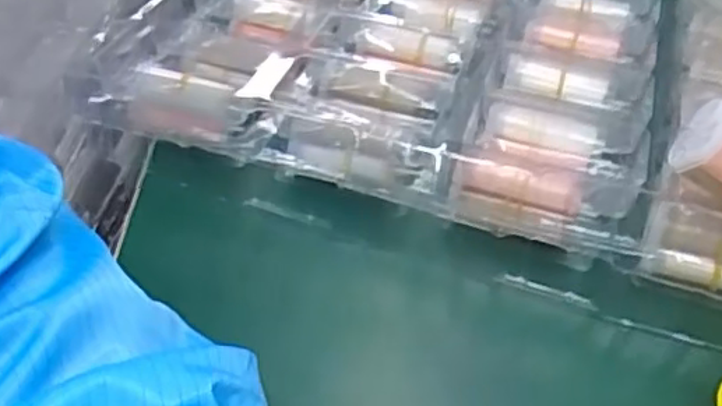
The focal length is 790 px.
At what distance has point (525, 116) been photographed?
0.440 metres

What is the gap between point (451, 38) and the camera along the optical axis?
0.496 meters

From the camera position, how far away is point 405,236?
1.360ft

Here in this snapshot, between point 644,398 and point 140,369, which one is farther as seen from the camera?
point 644,398

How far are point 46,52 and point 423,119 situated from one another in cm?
27.8

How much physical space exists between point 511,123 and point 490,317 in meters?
0.117

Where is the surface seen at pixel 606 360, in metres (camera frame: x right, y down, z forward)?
(0.112, 0.072, 0.366)

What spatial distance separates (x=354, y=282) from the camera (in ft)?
1.301

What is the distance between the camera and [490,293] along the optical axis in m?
0.391

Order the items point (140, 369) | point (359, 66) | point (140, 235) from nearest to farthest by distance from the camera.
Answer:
point (140, 369) → point (140, 235) → point (359, 66)

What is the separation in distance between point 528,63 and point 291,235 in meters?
0.184

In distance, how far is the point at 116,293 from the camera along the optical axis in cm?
30.3

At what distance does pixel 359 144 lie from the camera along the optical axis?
1.354ft

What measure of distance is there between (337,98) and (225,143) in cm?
7.3

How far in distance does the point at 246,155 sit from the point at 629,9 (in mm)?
293

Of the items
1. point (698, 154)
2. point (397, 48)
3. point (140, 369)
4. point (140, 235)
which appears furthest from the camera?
point (397, 48)

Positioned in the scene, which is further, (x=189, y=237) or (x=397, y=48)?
(x=397, y=48)

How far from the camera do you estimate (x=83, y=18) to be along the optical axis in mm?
576

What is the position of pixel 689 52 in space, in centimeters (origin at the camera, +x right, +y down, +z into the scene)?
(20.9, -9.6, 50.3)

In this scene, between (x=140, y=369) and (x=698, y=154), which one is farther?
(x=698, y=154)

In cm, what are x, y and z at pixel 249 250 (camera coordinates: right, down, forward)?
(-5.6, 2.4, 40.1)

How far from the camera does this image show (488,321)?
1.255ft
